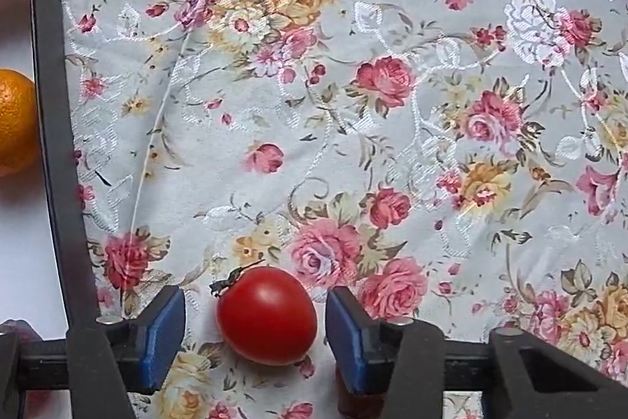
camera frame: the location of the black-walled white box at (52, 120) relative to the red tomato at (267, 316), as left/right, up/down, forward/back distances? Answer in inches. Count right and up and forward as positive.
(-3.1, +2.6, +0.4)

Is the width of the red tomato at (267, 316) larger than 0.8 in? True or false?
true

